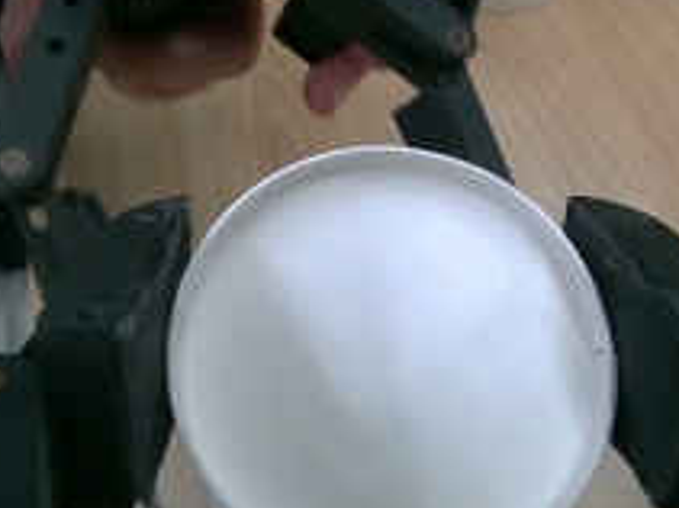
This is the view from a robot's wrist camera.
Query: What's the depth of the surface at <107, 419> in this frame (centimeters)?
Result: 7.1 centimetres
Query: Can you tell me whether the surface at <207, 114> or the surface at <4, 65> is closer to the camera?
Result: the surface at <4, 65>
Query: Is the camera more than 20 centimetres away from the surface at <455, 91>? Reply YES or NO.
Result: NO
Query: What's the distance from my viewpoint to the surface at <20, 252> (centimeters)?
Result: 33.6 centimetres
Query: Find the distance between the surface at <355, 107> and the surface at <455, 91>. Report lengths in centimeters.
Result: 17.8 centimetres
